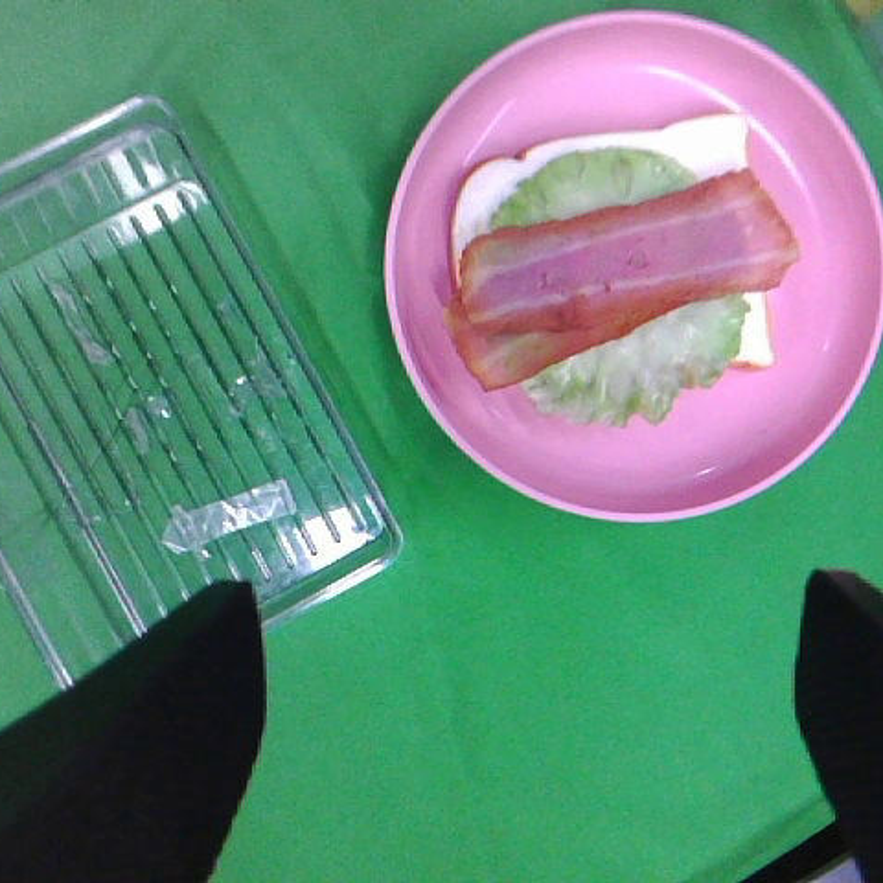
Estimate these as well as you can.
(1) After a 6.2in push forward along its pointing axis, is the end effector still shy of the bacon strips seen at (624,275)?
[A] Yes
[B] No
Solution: A
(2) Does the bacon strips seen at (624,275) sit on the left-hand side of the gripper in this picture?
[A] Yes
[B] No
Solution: B
